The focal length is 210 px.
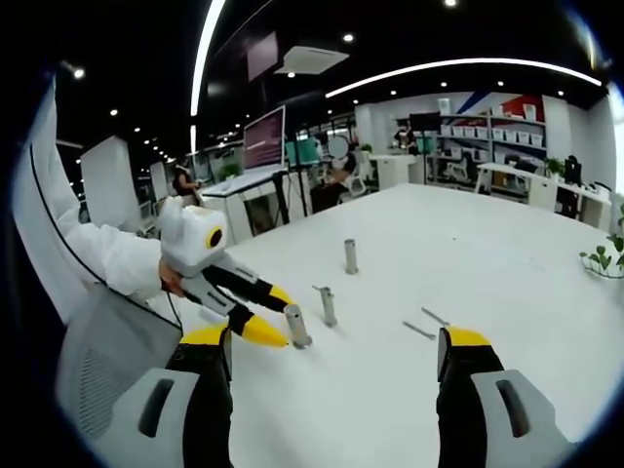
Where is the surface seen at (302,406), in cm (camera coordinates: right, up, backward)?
(-2.2, -17.4, -16.6)

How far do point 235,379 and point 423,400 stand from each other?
0.714ft

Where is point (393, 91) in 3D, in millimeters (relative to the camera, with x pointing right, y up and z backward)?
(1937, 4161, -4506)

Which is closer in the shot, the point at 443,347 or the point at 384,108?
the point at 443,347

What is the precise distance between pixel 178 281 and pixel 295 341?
0.161m

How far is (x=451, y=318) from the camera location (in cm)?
24.0

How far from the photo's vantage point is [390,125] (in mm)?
5071

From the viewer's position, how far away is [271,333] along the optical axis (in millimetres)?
192

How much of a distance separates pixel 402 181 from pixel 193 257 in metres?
3.620

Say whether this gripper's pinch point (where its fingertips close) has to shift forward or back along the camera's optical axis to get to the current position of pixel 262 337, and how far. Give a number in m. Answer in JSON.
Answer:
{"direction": "forward", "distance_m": 0.063}

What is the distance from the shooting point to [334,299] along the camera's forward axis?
0.326 meters

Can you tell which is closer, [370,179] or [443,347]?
[443,347]

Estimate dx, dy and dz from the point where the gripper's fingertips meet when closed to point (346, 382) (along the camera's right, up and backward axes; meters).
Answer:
(0.021, -0.096, -0.064)

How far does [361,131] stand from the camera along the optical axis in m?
5.353

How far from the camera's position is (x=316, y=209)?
248.5cm

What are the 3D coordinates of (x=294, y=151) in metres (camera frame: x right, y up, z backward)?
(-0.279, 0.841, -1.850)

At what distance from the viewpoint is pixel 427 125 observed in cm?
306.0

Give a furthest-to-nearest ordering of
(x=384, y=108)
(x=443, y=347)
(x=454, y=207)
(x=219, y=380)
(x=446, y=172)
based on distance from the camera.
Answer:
(x=384, y=108) > (x=446, y=172) > (x=454, y=207) > (x=443, y=347) > (x=219, y=380)

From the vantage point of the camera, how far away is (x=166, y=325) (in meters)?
0.257

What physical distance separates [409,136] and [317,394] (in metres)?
4.791

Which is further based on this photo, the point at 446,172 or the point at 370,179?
the point at 446,172

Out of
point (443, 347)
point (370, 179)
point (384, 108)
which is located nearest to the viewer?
point (443, 347)

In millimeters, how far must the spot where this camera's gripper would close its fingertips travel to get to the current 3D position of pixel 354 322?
163

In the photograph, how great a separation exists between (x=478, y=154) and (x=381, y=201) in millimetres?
4681

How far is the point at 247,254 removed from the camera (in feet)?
1.702

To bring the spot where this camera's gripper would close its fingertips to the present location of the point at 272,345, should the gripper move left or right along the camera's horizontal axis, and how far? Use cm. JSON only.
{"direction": "left", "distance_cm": 5.7}

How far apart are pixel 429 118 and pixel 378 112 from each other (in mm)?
2696
